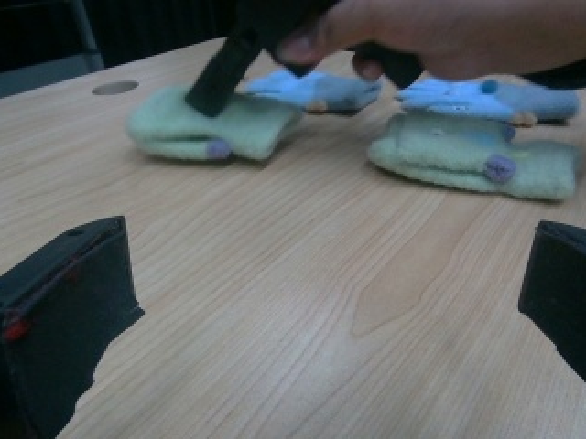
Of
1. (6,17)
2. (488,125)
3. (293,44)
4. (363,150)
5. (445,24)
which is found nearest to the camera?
(445,24)

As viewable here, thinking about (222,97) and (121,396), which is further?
(222,97)

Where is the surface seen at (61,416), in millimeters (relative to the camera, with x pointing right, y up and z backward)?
(-39, -33, -66)

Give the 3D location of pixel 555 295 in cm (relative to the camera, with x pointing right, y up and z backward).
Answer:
(5.3, -1.5, -8.0)

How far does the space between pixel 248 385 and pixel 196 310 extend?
0.144 feet

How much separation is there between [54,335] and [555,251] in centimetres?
9.4

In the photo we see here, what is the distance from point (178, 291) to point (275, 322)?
0.161 feet

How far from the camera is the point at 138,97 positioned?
1.343 feet

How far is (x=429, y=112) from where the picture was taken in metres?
0.267

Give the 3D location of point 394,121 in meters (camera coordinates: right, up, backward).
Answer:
(0.067, 0.065, -0.263)

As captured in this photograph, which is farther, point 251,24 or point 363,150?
point 363,150

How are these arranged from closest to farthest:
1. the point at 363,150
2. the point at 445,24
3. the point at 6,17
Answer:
1. the point at 445,24
2. the point at 363,150
3. the point at 6,17

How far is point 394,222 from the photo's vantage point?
21.6 cm

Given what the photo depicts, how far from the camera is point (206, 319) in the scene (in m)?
0.167

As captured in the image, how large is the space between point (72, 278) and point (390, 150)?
0.207 metres

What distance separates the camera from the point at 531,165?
22.7 centimetres

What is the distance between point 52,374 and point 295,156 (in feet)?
0.767

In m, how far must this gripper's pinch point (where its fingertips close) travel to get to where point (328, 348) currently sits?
0.058

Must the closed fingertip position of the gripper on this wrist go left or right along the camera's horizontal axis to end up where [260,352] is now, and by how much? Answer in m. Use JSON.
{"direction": "left", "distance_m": 0.021}

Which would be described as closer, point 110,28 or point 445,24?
point 445,24

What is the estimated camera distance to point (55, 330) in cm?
6.5

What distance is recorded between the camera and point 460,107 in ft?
1.058

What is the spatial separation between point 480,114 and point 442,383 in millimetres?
241

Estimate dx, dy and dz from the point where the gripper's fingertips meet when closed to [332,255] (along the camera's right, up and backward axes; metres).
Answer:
(0.011, -0.010, -0.083)

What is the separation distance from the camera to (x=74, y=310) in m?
0.070

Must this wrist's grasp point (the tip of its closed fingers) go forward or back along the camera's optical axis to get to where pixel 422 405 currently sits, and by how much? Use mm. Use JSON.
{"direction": "forward", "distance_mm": 20}

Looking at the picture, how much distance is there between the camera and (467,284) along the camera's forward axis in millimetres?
177
